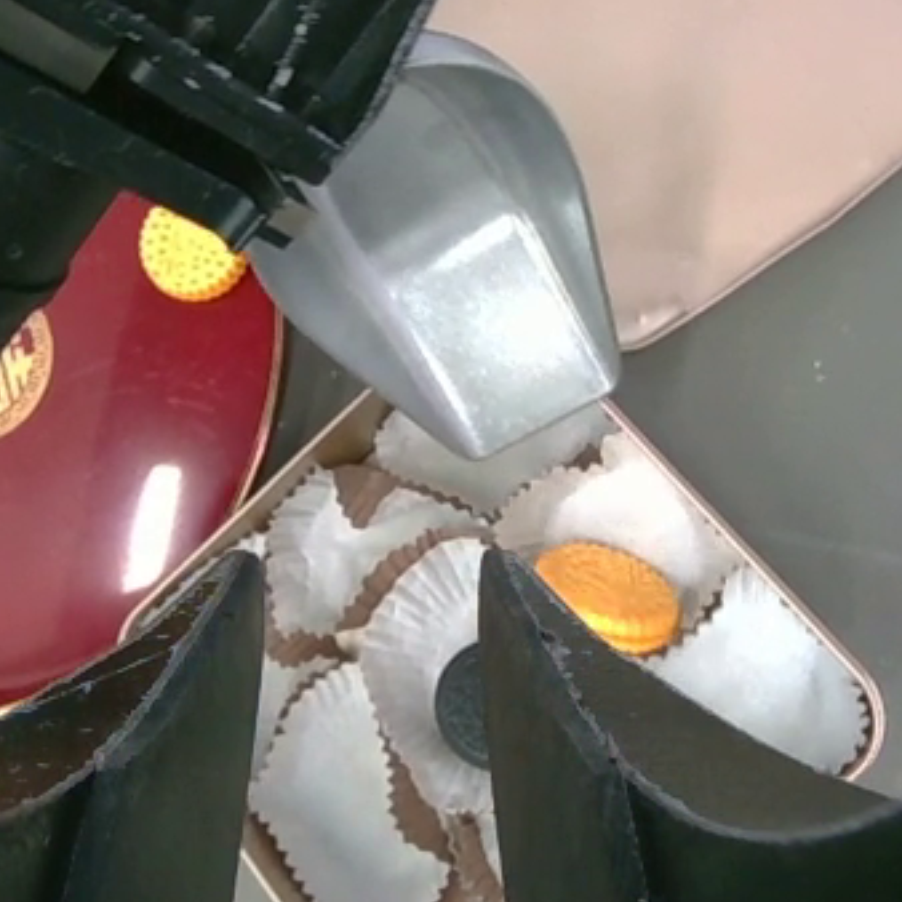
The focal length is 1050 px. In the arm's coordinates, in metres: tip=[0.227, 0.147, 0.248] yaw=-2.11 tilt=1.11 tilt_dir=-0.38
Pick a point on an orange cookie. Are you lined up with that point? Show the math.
Orange cookie: pixel (604, 583)
Going straight down, the gripper lands at: (569, 624)
Offset right in the picture ≈ 0.016 m
Offset up in the picture ≈ 0.013 m
Picture right, in the arm's axes = (cos(yaw), sin(yaw)) = (cos(-2.11), sin(-2.11)) = (-0.513, -0.858)
Picture up, in the arm's axes = (-sin(yaw), cos(yaw)) = (0.858, -0.513)
Move = offset right * picture right + offset up * picture up = 0.016 * (-0.513, -0.858) + 0.013 * (0.858, -0.513) = (0.003, -0.020) m
Target = tip + move = (0.227, 0.147) + (0.003, -0.020) = (0.230, 0.127) m
Distance to move = sqrt(0.003^2 + (-0.020)^2) = 0.02022 m
Lined up (within 0.02 m)? 0.02022 >= 0.02, so no
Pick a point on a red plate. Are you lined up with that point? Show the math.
Red plate: pixel (108, 446)
Going straight down, the gripper lands at: (569, 624)
Offset right in the picture ≈ -0.185 m
Offset up in the picture ≈ 0.071 m
Picture right, in the arm's axes = (cos(yaw), sin(yaw)) = (cos(-2.11), sin(-2.11)) = (-0.513, -0.858)
Picture up, in the arm's axes = (-sin(yaw), cos(yaw)) = (0.858, -0.513)
Move = offset right * picture right + offset up * picture up = -0.185 * (-0.513, -0.858) + 0.071 * (0.858, -0.513) = (0.156, 0.122) m
Target = tip + move = (0.227, 0.147) + (0.156, 0.122) = (0.383, 0.269) m
Distance to move = sqrt(0.156^2 + 0.122^2) = 0.198 m
Lined up (within 0.02 m)? 0.198 >= 0.02, so no
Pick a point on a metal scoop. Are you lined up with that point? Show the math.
Metal scoop: pixel (438, 268)
Going straight down, the gripper lands at: (569, 624)
Offset right in the picture ≈ -0.010 m
Offset up in the picture ≈ 0.079 m
Picture right, in the arm's axes = (cos(yaw), sin(yaw)) = (cos(-2.11), sin(-2.11)) = (-0.513, -0.858)
Picture up, in the arm's axes = (-sin(yaw), cos(yaw)) = (0.858, -0.513)
Move = offset right * picture right + offset up * picture up = -0.010 * (-0.513, -0.858) + 0.079 * (0.858, -0.513) = (0.073, -0.032) m
Target = tip + move = (0.227, 0.147) + (0.073, -0.032) = (0.300, 0.115) m
Distance to move = sqrt(0.073^2 + (-0.032)^2) = 0.080 m
Lined up (within 0.02 m)? 0.080 >= 0.02, so no
